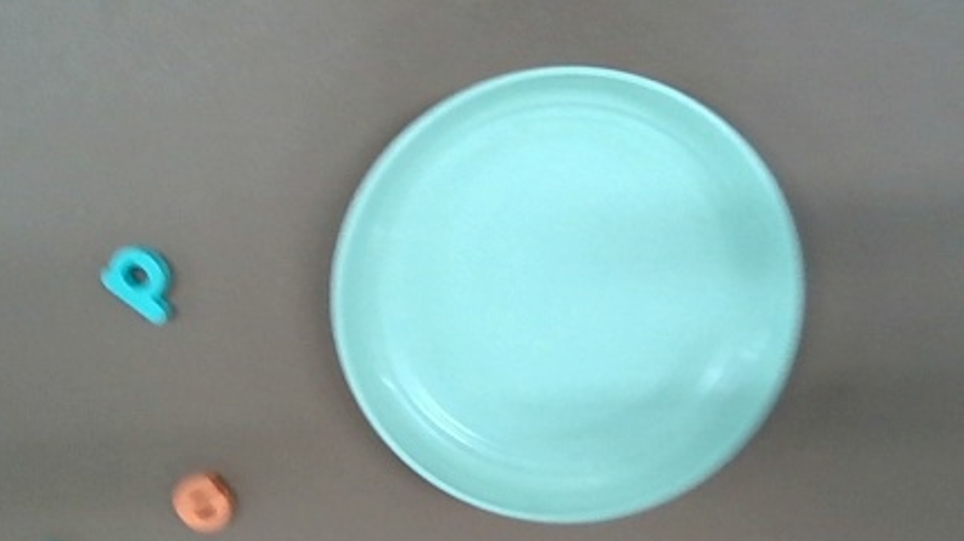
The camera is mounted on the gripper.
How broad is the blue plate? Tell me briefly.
198 mm, roughly.
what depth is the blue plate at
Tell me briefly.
385 mm, roughly.
